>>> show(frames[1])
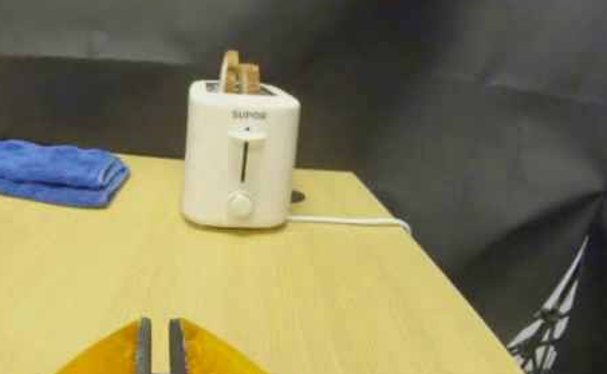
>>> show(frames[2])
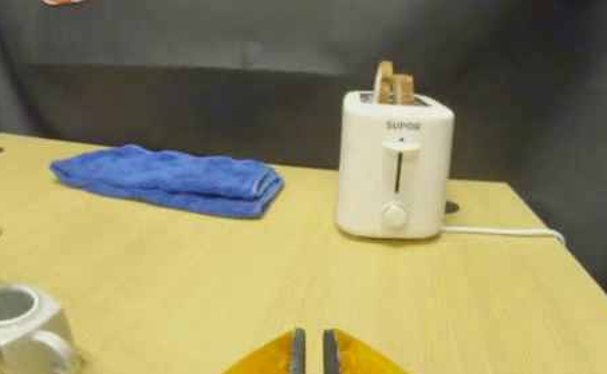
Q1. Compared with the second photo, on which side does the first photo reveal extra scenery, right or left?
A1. Right

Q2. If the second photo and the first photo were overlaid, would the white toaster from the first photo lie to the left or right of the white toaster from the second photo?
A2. Left

